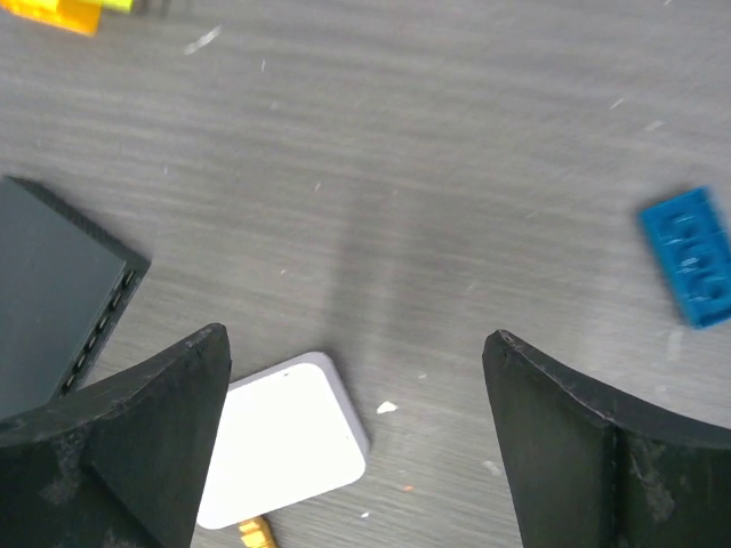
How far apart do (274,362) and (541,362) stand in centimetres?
20.1

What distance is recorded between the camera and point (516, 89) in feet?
0.86

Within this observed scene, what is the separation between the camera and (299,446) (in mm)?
255

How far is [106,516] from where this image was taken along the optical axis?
78mm

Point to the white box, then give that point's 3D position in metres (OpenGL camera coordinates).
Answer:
[280,451], at (-0.045, -0.093, -0.257)

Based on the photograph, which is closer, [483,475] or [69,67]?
[483,475]

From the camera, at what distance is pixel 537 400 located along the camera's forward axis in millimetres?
102

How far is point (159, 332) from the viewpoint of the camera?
0.30 metres

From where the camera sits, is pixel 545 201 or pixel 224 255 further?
pixel 224 255

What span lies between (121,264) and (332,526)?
0.629 ft

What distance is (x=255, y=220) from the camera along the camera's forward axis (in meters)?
0.29

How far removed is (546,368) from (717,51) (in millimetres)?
234

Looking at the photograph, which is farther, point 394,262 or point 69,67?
point 69,67

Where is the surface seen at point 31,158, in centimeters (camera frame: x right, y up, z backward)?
(-21.4, 7.4, -31.4)

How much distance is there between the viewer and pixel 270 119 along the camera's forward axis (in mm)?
286

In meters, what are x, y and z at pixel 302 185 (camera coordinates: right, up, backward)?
(-0.036, 0.050, -0.283)

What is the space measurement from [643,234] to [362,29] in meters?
0.19

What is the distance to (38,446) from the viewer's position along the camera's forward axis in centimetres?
6.2
